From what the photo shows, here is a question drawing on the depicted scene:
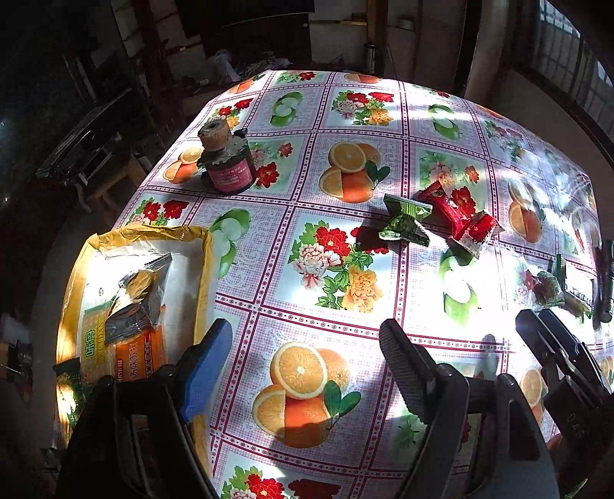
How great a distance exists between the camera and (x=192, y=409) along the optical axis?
62 millimetres

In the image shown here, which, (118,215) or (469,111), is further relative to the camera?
(118,215)

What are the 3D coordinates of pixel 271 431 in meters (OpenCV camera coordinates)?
(-0.028, 0.141, 0.153)

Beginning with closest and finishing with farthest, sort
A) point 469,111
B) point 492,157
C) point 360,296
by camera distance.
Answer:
1. point 360,296
2. point 492,157
3. point 469,111

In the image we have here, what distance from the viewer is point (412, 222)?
20.1cm

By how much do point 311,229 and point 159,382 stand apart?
0.202m

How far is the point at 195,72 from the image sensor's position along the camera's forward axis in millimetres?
1629

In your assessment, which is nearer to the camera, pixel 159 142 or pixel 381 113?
pixel 381 113

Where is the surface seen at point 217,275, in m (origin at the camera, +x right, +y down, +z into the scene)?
(-0.086, 0.017, 0.217)

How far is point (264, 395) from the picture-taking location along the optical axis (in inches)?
6.68

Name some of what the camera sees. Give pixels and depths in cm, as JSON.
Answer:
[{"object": "yellow box", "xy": [207, 268], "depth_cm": 19.5}, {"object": "green packet", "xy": [406, 222], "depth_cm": 20.5}, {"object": "silver packet", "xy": [138, 295], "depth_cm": 17.5}, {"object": "red packets", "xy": [449, 207], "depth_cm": 21.7}, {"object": "orange packet", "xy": [134, 357], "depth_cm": 15.4}, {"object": "dark jar", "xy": [226, 161], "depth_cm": 23.3}]

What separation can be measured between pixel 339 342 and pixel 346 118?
0.965 ft

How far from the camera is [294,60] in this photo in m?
1.649

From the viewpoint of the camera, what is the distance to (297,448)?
0.475 feet

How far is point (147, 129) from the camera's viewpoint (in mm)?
1032

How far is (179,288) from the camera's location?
0.219m

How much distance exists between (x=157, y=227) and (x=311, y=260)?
0.166 metres

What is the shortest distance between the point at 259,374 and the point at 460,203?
283 mm
